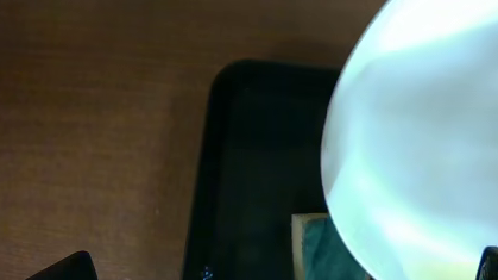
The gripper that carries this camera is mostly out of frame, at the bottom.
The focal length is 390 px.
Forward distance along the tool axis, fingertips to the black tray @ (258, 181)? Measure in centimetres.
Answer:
The gripper's remaining advance to be level with the black tray @ (258, 181) is 15.7 cm.
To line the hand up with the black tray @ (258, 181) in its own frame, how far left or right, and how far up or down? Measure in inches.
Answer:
The sideways and vertical offset from the gripper's axis to the black tray @ (258, 181) is 0.8 in to the left and 3.0 in down.
